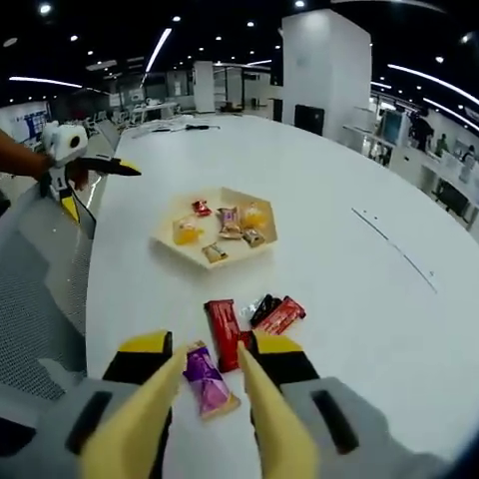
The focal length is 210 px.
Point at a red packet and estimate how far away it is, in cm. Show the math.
Location: (226, 328)
Opposite edges: (214, 337), (240, 331)
Size in the image = sqrt((240 - 214)**2 + (337 - 331)**2) = 27 px
Real size ~ 2.9 cm
Distance from the camera = focal length * real size / size in the image = 210 * 2.9 / 27 = 22.6 cm
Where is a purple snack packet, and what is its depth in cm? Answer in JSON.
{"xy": [214, 396], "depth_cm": 16.0}
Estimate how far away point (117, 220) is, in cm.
42.4
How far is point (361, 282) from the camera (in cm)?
26.8
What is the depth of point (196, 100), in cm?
543.3
